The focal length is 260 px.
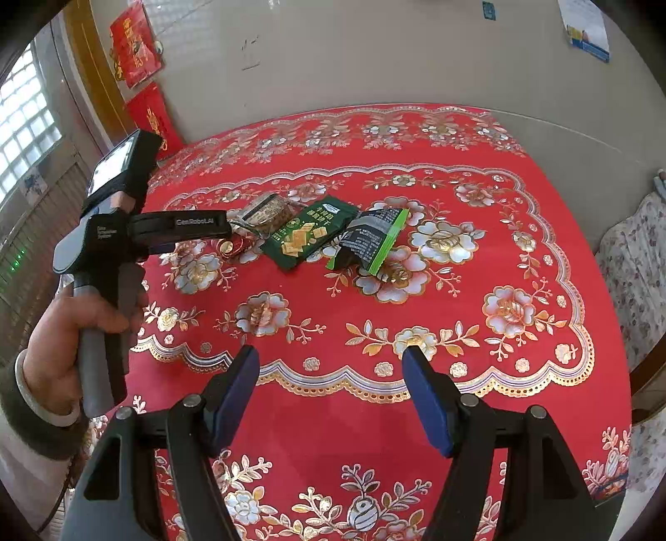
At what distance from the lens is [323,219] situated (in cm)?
24.4

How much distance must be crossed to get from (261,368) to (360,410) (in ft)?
0.259

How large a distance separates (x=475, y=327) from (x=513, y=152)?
320mm

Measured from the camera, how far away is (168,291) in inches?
9.72

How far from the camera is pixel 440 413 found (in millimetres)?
69

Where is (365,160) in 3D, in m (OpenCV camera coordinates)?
(0.048, -0.165, 0.320)

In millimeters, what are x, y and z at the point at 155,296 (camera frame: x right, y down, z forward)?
(-202, 18, 247)

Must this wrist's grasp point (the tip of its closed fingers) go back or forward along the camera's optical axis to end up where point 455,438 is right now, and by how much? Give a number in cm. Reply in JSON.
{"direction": "back", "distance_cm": 6.9}

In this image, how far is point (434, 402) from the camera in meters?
0.075

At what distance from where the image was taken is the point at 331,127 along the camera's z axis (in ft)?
1.362

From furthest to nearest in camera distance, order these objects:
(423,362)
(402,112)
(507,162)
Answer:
(402,112)
(507,162)
(423,362)

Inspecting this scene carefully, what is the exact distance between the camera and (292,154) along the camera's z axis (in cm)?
37.2

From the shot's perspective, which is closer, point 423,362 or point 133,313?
point 423,362

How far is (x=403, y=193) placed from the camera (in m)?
0.262

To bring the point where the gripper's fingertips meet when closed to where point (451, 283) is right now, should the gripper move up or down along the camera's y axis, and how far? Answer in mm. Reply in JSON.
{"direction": "up", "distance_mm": 35}

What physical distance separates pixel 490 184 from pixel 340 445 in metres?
0.309

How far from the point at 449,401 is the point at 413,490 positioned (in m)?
0.094

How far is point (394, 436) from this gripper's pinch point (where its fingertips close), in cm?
7.2

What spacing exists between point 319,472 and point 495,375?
0.132m

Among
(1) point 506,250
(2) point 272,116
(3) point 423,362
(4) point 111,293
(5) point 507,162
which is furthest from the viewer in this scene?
(2) point 272,116

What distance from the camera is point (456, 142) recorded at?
31.8 cm

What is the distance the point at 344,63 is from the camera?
408 millimetres

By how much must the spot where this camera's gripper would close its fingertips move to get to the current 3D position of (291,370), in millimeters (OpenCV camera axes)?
(-28, 27, 45)

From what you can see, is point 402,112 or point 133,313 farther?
point 402,112

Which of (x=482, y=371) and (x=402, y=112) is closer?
(x=482, y=371)

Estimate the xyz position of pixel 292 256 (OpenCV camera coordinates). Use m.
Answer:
(-0.034, -0.021, 0.227)

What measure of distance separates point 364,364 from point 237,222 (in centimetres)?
19.4
